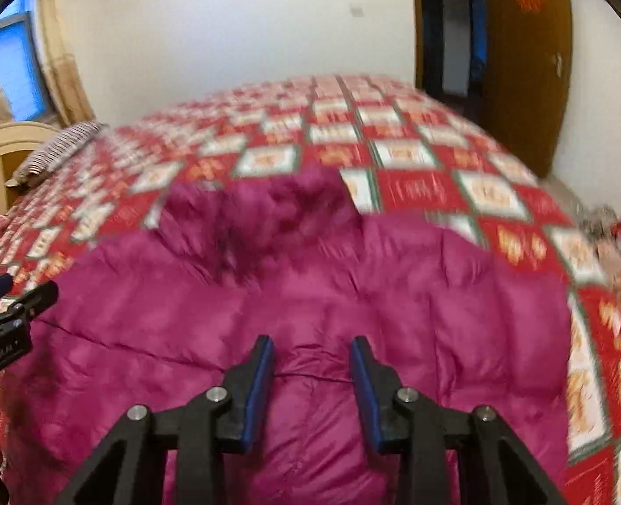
As far as I can tell, the point at (x=357, y=272) is 15.9 cm from the camera.
Looking through the camera, the point at (x=129, y=232) is about 25.3 cm away.
The point at (x=129, y=232) and the point at (x=448, y=443) are 32.1 cm apart.
